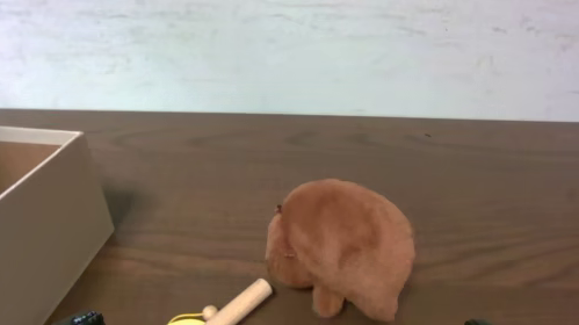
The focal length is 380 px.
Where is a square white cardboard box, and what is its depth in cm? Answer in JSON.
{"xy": [13, 225], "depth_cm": 23.5}
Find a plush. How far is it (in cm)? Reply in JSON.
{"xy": [341, 244], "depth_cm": 24.6}
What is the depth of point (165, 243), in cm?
34.4
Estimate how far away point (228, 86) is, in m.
0.57
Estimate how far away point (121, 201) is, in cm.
39.7
